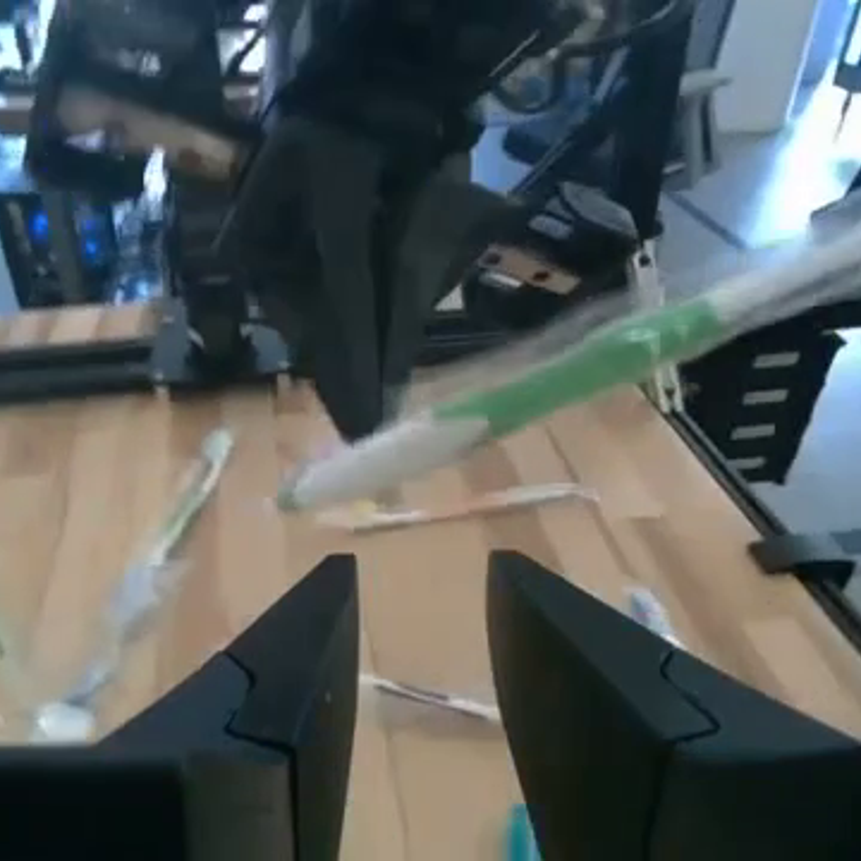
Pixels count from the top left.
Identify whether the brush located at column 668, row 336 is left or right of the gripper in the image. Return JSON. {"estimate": "right"}
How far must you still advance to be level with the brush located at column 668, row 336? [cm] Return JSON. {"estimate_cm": 4.9}
